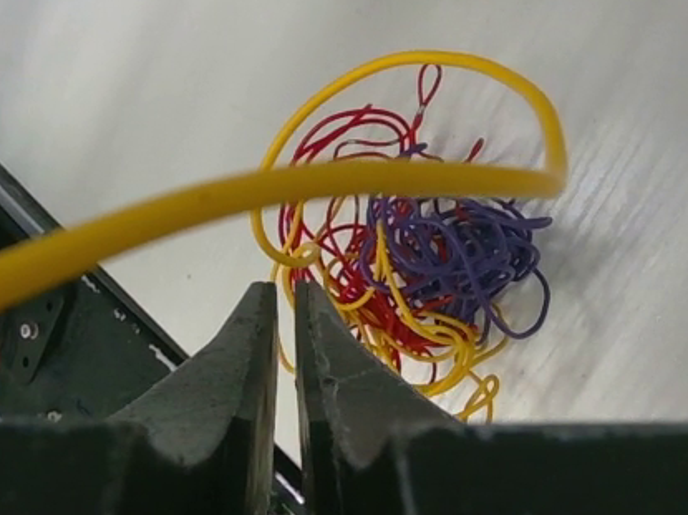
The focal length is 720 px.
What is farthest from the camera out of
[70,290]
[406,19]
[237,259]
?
[70,290]

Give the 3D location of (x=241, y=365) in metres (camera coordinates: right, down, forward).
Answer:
(-0.014, 0.015, 0.098)

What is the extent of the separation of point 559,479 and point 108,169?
1.305 ft

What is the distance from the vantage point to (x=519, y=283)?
0.889 ft

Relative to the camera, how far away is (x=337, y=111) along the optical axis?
0.31 meters

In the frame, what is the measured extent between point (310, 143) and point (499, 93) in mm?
87

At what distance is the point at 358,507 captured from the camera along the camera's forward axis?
1.62 inches

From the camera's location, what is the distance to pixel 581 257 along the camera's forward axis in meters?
0.26

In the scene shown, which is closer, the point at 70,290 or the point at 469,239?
the point at 469,239

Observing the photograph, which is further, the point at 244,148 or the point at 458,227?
the point at 244,148

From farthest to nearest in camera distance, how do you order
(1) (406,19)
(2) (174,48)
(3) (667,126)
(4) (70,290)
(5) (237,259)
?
1. (4) (70,290)
2. (2) (174,48)
3. (5) (237,259)
4. (1) (406,19)
5. (3) (667,126)

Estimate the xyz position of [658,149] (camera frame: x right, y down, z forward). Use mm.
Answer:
(105, -37, 247)

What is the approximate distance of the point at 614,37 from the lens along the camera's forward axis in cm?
25.6

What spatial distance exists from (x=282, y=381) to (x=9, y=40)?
0.46 meters

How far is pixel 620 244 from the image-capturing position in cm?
25.3

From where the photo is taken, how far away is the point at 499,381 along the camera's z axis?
0.27 metres

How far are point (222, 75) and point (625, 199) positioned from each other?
201 millimetres

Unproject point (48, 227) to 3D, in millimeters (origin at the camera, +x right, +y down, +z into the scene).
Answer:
(-182, -18, 427)

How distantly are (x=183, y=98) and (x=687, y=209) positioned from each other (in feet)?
0.80

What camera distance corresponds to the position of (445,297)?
0.26 meters

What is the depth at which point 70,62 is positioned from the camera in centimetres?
42.3

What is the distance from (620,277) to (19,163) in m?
0.37

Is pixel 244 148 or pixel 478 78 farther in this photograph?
pixel 244 148
